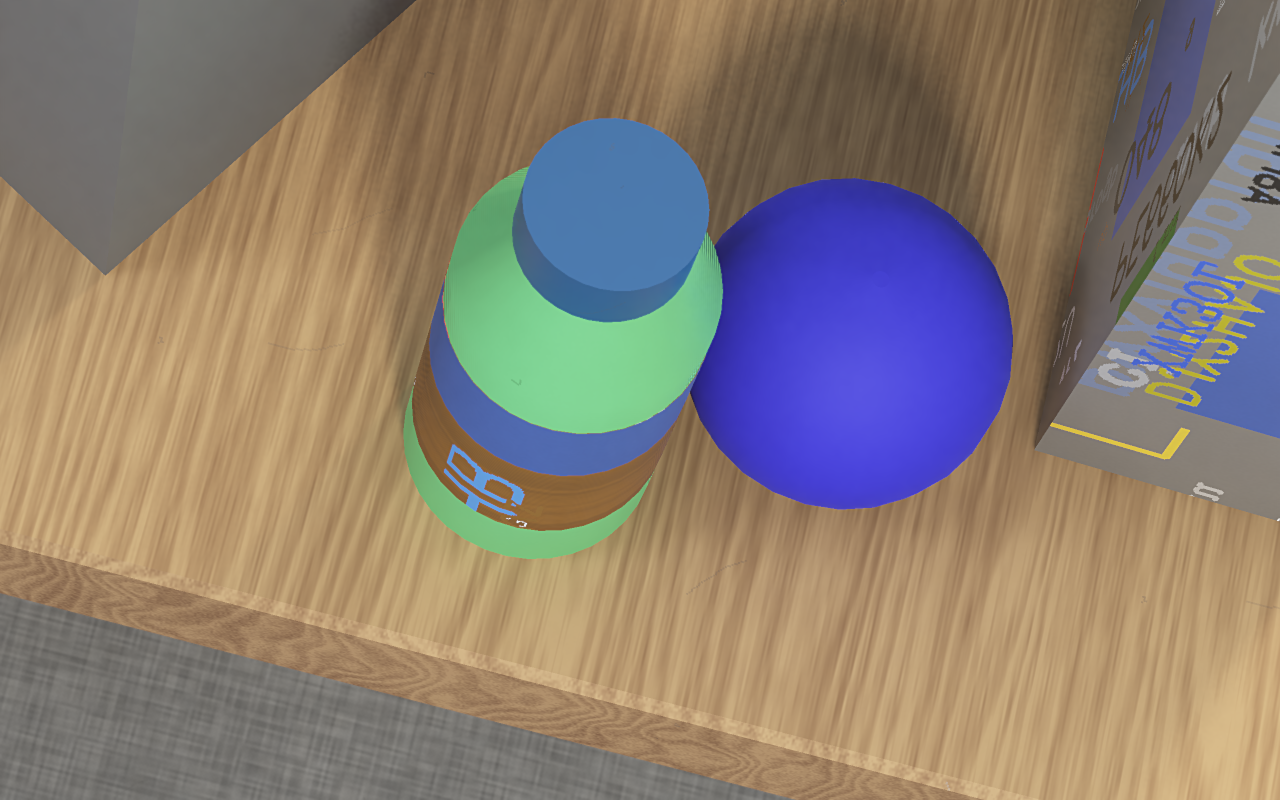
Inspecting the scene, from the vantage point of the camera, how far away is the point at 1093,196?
0.864 metres

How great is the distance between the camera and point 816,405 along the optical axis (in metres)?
0.789

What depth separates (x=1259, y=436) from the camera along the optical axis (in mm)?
816

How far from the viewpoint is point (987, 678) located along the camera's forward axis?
828 mm

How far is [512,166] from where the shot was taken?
85.0 cm

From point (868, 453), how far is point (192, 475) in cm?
12.1

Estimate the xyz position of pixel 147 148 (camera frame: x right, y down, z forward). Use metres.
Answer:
(-0.084, -0.043, 0.792)

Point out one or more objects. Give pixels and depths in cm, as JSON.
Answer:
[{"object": "ball", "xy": [853, 344], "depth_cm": 78.7}]

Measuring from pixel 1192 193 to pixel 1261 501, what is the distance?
10.9 cm

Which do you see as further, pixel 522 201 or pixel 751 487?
pixel 751 487

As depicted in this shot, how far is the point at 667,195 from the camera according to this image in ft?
2.418

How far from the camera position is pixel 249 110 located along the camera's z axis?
2.708ft

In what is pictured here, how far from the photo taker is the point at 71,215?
82.1 cm

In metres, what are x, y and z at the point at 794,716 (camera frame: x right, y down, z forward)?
(0.027, 0.056, 0.820)

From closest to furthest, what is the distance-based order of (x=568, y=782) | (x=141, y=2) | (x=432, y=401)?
(x=141, y=2) → (x=432, y=401) → (x=568, y=782)

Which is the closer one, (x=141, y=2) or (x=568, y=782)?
(x=141, y=2)

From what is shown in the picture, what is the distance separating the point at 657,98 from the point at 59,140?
0.396 feet

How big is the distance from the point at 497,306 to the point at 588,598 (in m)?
0.089
